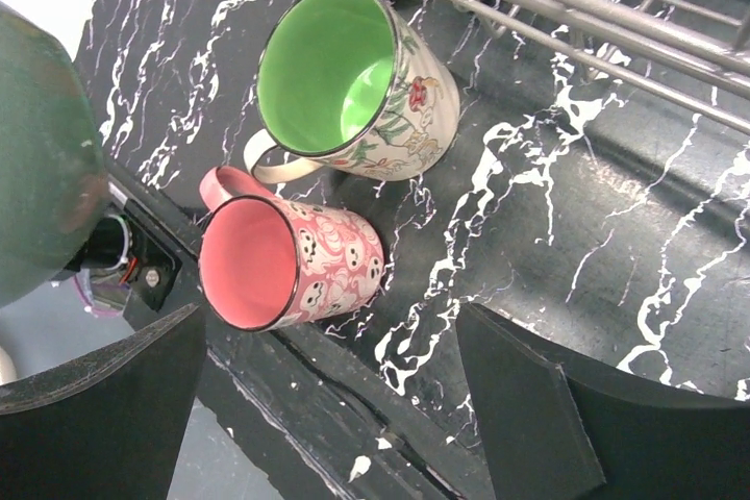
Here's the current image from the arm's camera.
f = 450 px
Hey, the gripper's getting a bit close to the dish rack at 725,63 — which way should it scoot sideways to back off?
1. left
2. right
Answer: 1
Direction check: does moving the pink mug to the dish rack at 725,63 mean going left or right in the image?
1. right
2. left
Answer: 1
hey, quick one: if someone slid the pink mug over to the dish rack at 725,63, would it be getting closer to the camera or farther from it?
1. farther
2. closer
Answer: 2
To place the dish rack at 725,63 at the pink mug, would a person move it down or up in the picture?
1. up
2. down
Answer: 2
